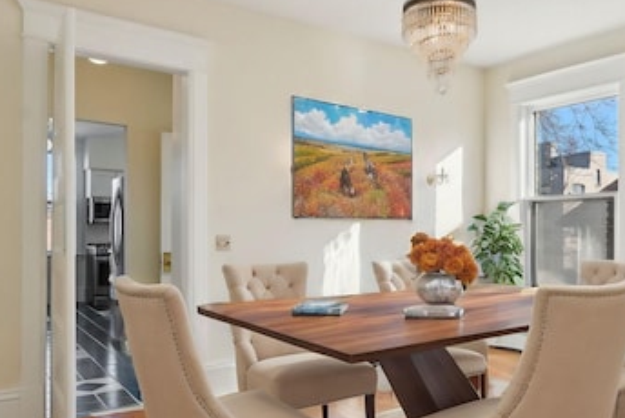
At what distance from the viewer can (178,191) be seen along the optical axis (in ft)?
14.2

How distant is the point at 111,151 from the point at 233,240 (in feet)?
16.9

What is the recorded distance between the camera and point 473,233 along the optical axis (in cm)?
539

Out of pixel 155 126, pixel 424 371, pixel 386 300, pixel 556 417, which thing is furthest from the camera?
pixel 155 126

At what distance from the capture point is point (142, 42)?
3665 millimetres

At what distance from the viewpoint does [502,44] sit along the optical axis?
192 inches

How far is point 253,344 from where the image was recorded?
2898 millimetres

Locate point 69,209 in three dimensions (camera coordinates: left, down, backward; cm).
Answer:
(118, 1, -278)

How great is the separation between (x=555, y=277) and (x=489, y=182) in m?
1.16

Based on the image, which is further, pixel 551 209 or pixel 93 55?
pixel 551 209

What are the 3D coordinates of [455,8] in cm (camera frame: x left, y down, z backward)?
(-65, -90, -245)

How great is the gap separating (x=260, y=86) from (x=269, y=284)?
1741 millimetres

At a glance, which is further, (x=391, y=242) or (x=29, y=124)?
(x=391, y=242)

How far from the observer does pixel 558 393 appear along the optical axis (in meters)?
1.38

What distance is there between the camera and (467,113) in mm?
5434

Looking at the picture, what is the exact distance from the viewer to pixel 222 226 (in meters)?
3.98

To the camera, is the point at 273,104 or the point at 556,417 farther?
the point at 273,104

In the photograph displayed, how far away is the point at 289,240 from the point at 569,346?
120 inches

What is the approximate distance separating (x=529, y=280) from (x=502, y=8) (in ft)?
8.47

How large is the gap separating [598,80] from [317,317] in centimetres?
370

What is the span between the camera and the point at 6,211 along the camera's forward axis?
3266mm

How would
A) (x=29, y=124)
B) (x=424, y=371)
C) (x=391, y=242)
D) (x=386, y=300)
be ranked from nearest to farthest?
(x=424, y=371), (x=386, y=300), (x=29, y=124), (x=391, y=242)

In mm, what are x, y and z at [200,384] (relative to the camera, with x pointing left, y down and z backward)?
(309, 494, -1541)
